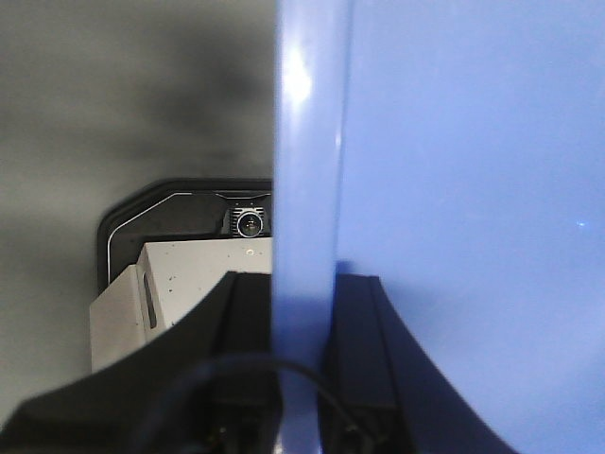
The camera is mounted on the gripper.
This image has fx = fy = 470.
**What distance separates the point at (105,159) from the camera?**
It's 98.5 cm away.

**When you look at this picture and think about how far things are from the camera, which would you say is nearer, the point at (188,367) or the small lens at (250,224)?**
The point at (188,367) sits closer.

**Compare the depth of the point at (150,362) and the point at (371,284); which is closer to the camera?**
The point at (150,362), it seems.

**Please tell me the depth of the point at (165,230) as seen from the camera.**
Close to 86.3 cm.

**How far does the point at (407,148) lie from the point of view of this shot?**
It's 11.6 cm away.

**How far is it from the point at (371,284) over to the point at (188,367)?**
approx 5.2 cm

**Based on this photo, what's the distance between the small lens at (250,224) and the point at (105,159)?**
It comes to 34.9 cm.

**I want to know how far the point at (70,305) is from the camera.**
99.8 cm or so.

